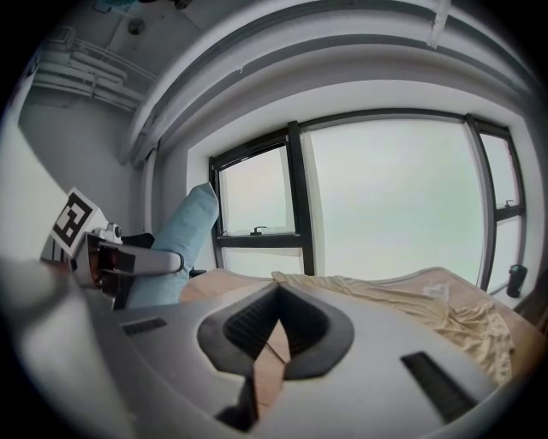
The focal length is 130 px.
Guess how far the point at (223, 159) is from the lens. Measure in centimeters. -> Its depth is about 119.4 cm.
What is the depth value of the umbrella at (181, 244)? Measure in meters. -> Close to 0.142 m.
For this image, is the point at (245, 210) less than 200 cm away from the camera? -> yes
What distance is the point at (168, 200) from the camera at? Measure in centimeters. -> That's 117.0 cm.
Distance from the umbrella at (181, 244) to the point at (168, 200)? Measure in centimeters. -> Best guess: 149.5 cm.
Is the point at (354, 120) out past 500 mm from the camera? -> yes
